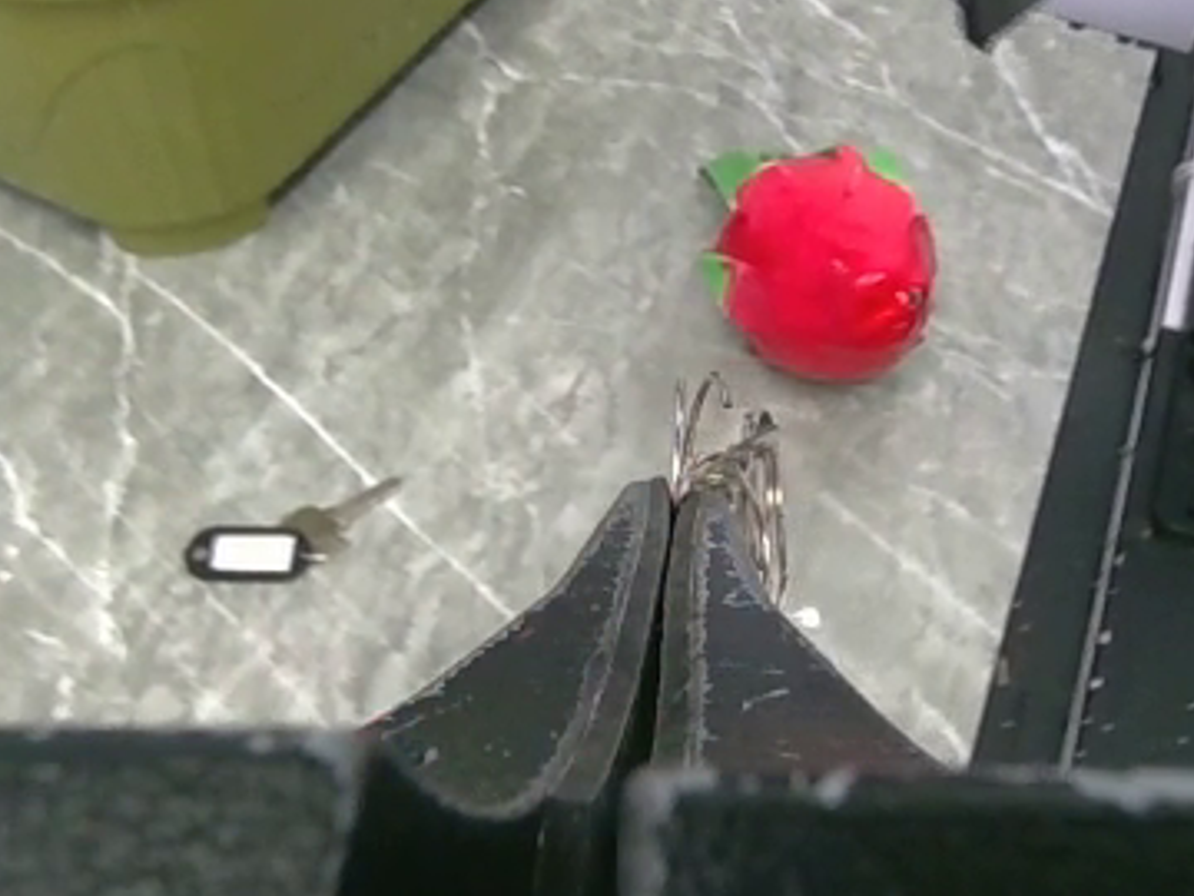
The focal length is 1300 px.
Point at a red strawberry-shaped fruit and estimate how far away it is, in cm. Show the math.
Position in the image: (820, 267)
Endpoints: (708, 263), (933, 263)
Size in the image = 933 - 708 = 225 px
Physical size ≈ 9.2 cm
Depth = focal length · physical size / size in the image = 1300 · 9.2 / 225 = 53.2 cm
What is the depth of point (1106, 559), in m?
0.533
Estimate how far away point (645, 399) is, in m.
0.563
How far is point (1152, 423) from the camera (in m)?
0.574
